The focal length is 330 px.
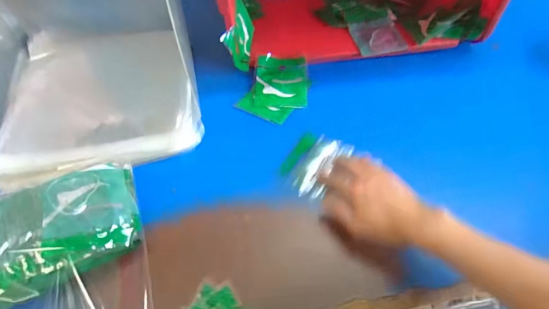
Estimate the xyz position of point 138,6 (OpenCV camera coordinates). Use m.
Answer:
(-0.290, -0.313, 0.691)

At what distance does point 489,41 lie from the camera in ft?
2.441

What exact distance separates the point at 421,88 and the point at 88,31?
721 mm

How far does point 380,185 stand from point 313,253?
13.0 cm

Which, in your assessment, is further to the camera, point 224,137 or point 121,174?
point 224,137

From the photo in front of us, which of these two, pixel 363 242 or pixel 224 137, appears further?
pixel 224 137

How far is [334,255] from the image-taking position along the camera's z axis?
1.450 feet

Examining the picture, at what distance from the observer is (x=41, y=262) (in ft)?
1.257

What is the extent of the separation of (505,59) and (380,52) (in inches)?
10.98

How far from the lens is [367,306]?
0.395m

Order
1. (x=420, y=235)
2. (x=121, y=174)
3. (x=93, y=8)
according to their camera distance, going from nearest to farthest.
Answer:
(x=420, y=235), (x=121, y=174), (x=93, y=8)

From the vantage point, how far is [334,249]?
44.4 centimetres

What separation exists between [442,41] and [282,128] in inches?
16.07

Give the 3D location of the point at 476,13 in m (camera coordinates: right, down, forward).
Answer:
(0.434, -0.304, 0.699)

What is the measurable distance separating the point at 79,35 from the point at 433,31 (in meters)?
0.751

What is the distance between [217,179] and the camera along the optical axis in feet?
1.776

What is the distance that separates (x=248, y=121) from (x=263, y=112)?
3.6 centimetres

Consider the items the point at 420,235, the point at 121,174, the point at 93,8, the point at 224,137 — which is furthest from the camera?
the point at 93,8

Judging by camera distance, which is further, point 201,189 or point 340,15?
point 340,15

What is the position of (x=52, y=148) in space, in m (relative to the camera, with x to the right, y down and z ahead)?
(-0.452, -0.013, 0.663)

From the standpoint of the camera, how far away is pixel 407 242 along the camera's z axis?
1.270 ft

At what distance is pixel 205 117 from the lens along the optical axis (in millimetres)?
582

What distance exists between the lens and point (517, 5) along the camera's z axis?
1.597 m
